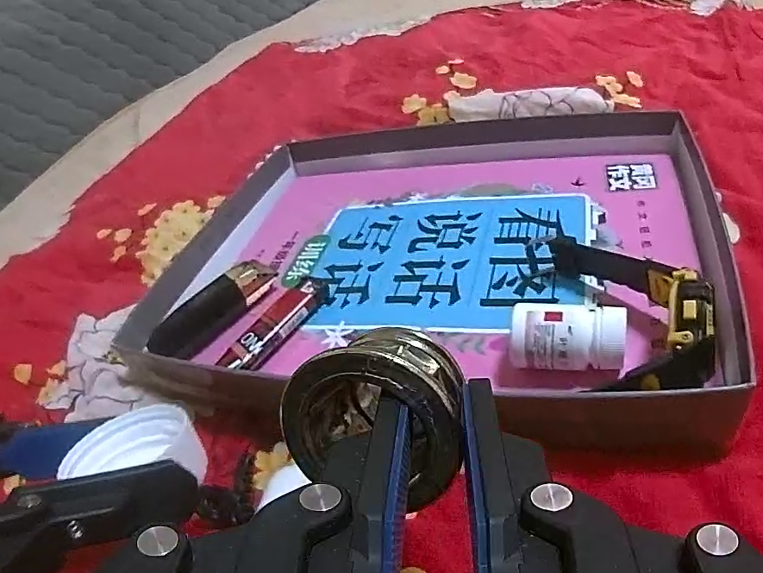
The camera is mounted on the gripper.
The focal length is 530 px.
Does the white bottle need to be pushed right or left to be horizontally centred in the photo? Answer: Left.
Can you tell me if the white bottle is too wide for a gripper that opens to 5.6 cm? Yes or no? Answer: No.
